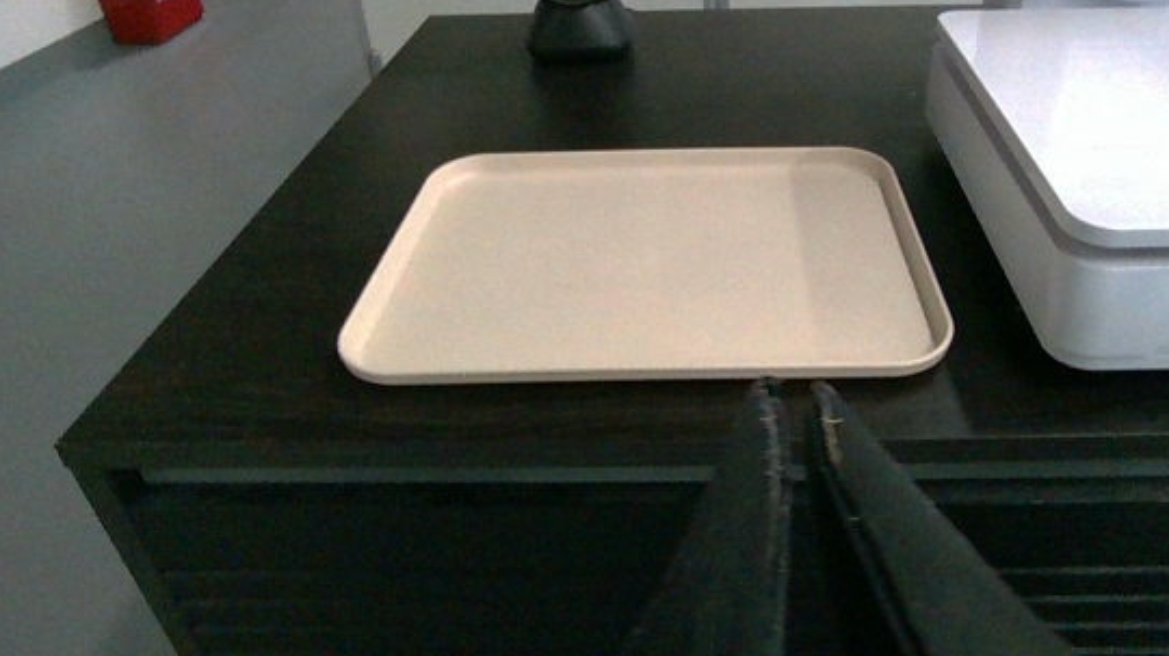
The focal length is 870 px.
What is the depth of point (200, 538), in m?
0.420
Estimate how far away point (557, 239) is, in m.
0.527
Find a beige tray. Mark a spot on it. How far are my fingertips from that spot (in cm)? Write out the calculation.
Where the fingertips would meet: pixel (788, 405), depth ≈ 10.0 cm
Beige tray: pixel (600, 263), depth ≈ 50.5 cm
Forward = object depth − fingertip depth = 50.5 − 10.0 = 40.5 cm
Right of the fingertips ≈ -7.4 cm
Down from the fingertips ≈ 0.9 cm
Straight-line distance = √(forward² + right² + down²) = √(40.5² + (-7.4)² + 0.9²) = 41.2 cm
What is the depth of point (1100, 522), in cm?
39.7
